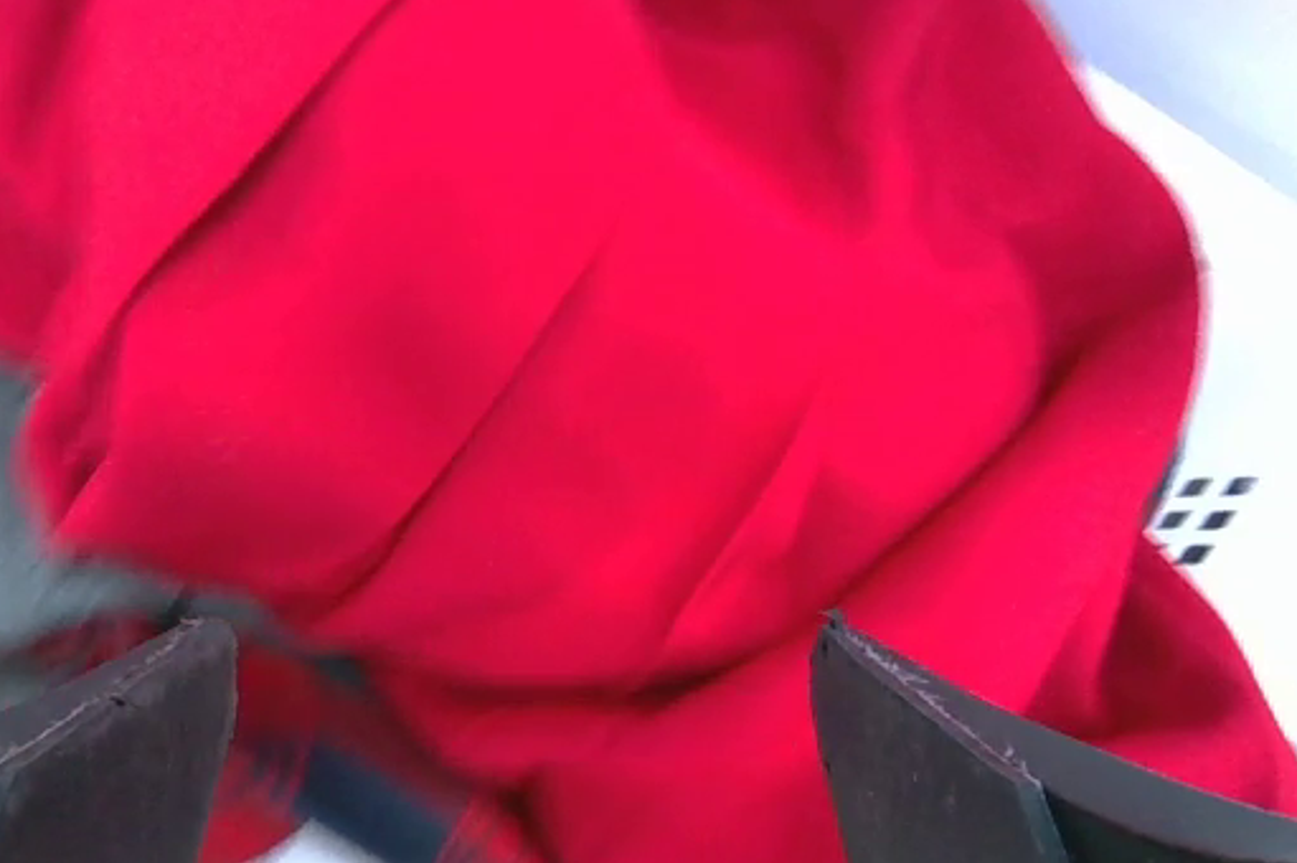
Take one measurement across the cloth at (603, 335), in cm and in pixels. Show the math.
Real size ~ 21.0 cm
Endpoints: (244, 594), (1037, 23)
Size in pixels = sqrt((1037 - 244)**2 + (594 - 23)**2) = 977 px
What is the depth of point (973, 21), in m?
0.211
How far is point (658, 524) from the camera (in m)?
0.188
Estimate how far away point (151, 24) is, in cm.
16.5
